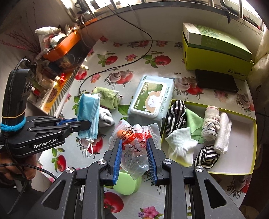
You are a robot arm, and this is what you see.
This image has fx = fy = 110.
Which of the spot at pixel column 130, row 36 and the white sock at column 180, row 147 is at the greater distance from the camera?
My answer is the spot at pixel column 130, row 36.
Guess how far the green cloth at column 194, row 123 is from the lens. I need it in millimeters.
226 mm from the camera.
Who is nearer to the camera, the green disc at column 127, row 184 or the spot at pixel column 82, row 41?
The green disc at column 127, row 184.
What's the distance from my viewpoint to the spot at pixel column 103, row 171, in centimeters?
The spot at pixel column 103, row 171 sits about 6.9 cm away.
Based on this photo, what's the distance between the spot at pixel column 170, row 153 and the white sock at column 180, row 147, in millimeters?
It's about 33 mm.
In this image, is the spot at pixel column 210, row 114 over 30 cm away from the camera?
Nope
